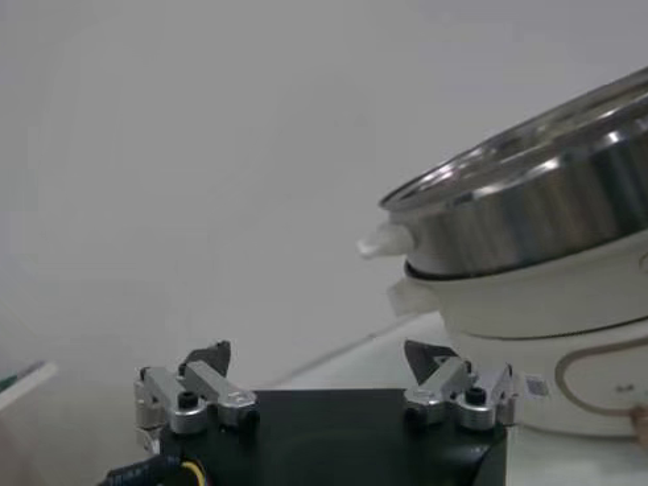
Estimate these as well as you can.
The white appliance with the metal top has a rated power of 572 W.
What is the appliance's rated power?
The appliance's rated power is 572 W.
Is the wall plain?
Yes, it's plain.
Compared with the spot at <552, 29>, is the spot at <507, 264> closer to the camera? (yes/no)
yes
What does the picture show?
A robot gripper is in front of a white kitchen appliance with a shiny metal upper section, against a plain pale wall.
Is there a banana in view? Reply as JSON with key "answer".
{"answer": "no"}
